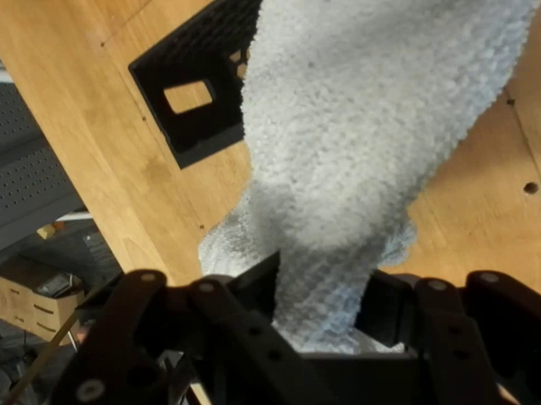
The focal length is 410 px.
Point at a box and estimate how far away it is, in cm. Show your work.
Position in the image: (38, 313)
Edges: (16, 325), (45, 265)
Span in pixels = √((45 − 16)² + (325 − 265)²) = 67 px
Real span ≈ 32.7 cm
Distance = focal length × real span ÷ span in pixels = 410 × 32.7 ÷ 67 = 200.1 cm
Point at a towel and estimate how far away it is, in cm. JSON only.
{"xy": [376, 75], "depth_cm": 12.7}
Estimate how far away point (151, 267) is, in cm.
52.8
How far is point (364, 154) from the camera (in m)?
0.129
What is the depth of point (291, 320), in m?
0.099
